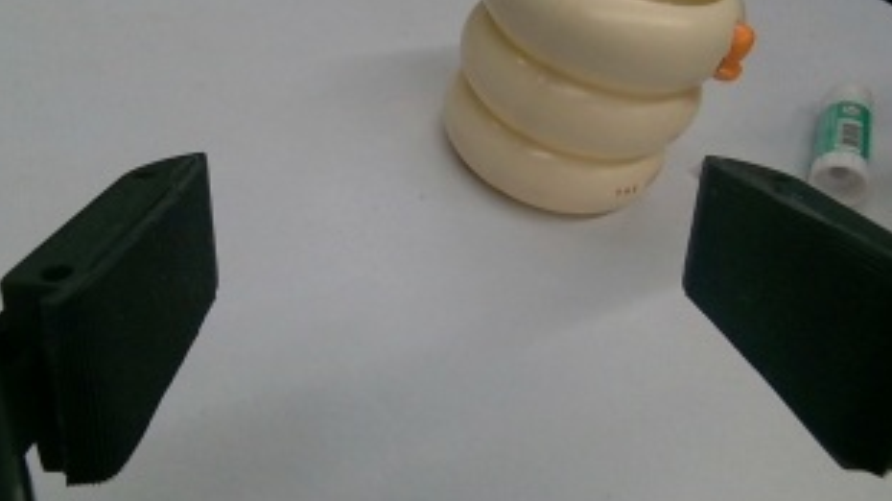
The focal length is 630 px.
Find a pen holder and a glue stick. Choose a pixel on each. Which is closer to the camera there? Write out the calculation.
Pen holder: pixel (602, 30), depth: about 21.0 cm
Glue stick: pixel (844, 116), depth: about 33.6 cm
Compare the depths: 21.0 < 33.6
Closer: pen holder
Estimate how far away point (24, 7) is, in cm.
30.4
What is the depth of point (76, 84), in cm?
27.1
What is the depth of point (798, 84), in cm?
40.3
